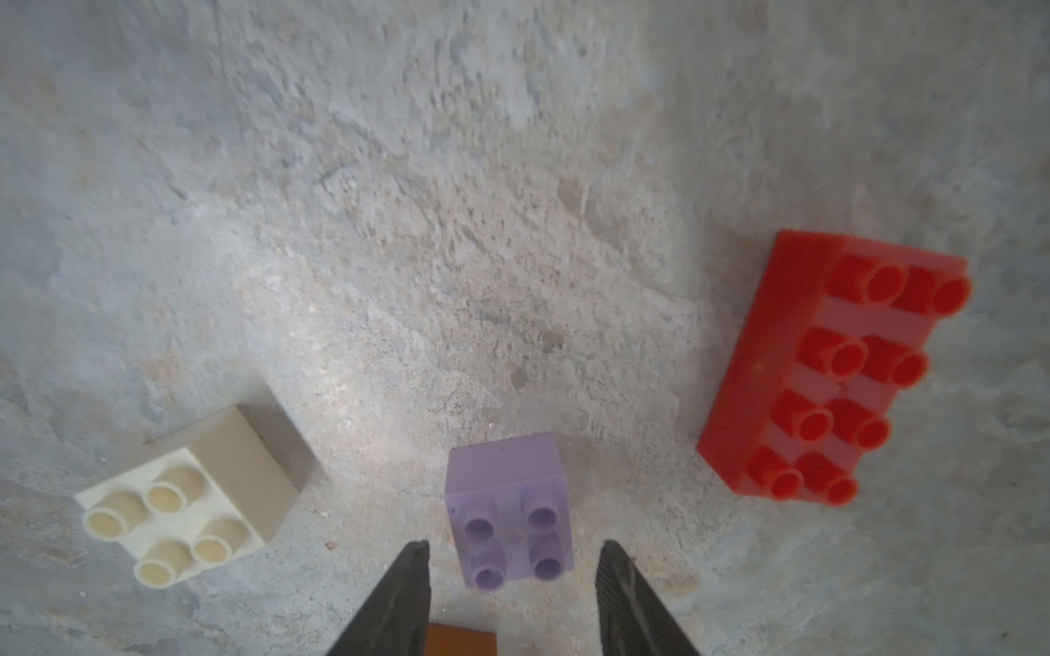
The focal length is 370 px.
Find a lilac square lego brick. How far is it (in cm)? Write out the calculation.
Location: (506, 511)
Edge pixels: (450, 523), (568, 503)
Apparent span = sqrt((568 - 450)**2 + (523 - 503)**2) = 120 px
Physical span ~ 3.1 cm
Depth = focal length * physical span / apparent span = 370 * 3.1 / 120 = 9.6 cm
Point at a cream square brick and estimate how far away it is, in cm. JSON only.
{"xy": [186, 500], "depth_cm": 8.6}
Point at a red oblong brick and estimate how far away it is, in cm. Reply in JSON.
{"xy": [828, 369], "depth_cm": 8.5}
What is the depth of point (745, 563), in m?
0.136
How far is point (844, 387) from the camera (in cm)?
9.3
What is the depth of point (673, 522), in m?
0.127
